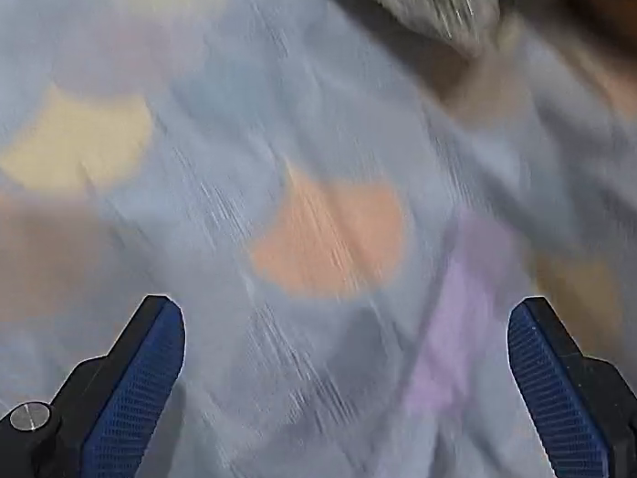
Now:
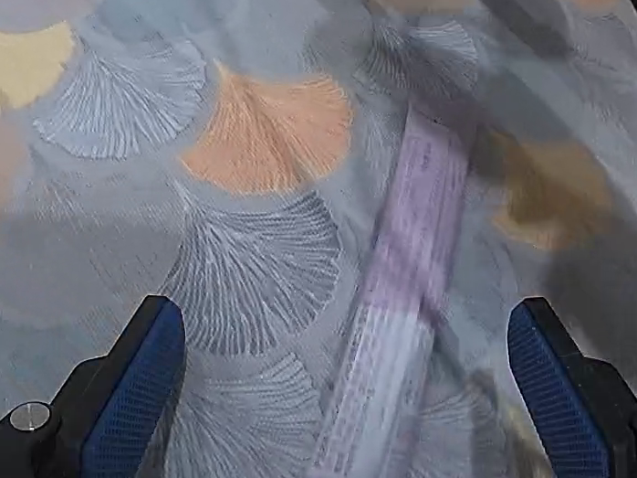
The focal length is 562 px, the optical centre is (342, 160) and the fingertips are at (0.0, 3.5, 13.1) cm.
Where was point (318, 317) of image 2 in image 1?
[360, 411]
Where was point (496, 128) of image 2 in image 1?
[535, 244]
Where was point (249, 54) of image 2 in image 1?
[318, 157]
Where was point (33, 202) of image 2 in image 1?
[107, 279]
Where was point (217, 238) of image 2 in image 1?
[277, 333]
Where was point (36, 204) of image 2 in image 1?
[110, 282]
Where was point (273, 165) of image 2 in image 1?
[332, 269]
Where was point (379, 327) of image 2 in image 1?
[414, 425]
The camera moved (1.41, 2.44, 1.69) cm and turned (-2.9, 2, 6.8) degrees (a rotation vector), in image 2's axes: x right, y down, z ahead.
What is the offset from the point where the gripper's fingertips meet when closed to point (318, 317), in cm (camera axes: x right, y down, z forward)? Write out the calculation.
Match in image 1: (360, 411)
Lens distortion: too large to triangulate
Depth by eye ≈ 13.7 cm
Right of the camera = (x − centre x) × depth ÷ focal length = (318 − 342) × 13.7 ÷ 562 = -0.6 cm
Down from the camera = (y − centre y) × depth ÷ focal length = (317 − 160) × 13.7 ÷ 562 = 3.8 cm
Offset = (right, down, depth) − fingertips = (-0.6, 3.8, 13.7) − (0.0, 3.5, 13.1) = (-0.6, 0.3, 0.6) cm
Would closing now pinch that exact spot? maybe
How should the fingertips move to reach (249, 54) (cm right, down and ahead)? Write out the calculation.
Match in image 1: (318, 157)
Lens distortion: small
Without the rotation = (318, 157) rotated by (2.9, -2, -6.8) degrees = (296, 133)
Parallax in y = 133 − 54 = 79 px
Pixels from centre = 133 − 160 = -27 px
Depth = (focal length × move down − pixels from centre × move ahead) ÷ parallax = (562 × 2.44 − (-27) × 1.69) ÷ 79 = (1371.28 − (-45.63)) ÷ 79 = 1416.91 ÷ 79 = 17.9 cm
Right of the camera = (x − centre x) × depth ÷ focal length = (249 − 342) × 17.9 ÷ 562 = -3.0 cm
Down from the camera = (y − centre y) × depth ÷ focal length = (54 − 160) × 17.9 ÷ 562 = -3.4 cm
Offset = (right, down, depth) − fingertips = (-3.0, -3.4, 17.9) − (0.0, 3.5, 13.1) = (-3.0, -6.9, 4.8) cm
Would closing now pinch that exact spot? no
